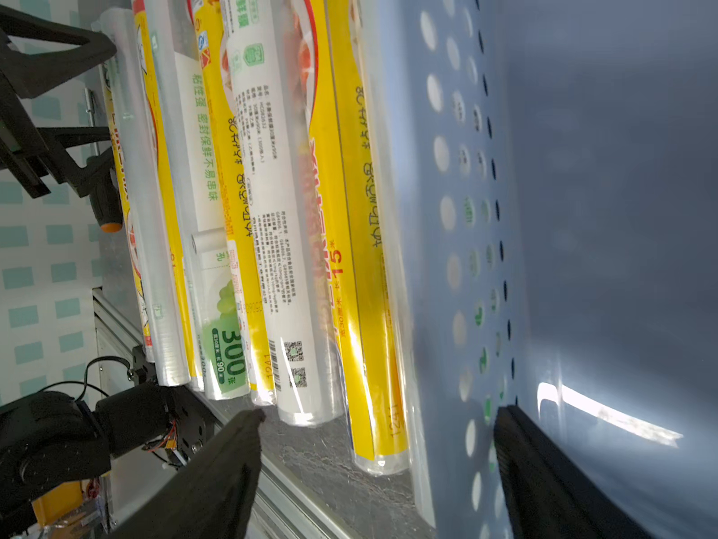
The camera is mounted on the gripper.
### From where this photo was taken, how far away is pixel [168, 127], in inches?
8.0 inches

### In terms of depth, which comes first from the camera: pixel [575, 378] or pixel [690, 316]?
Pixel [690, 316]

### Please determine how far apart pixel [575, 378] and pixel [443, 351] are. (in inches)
3.4 inches

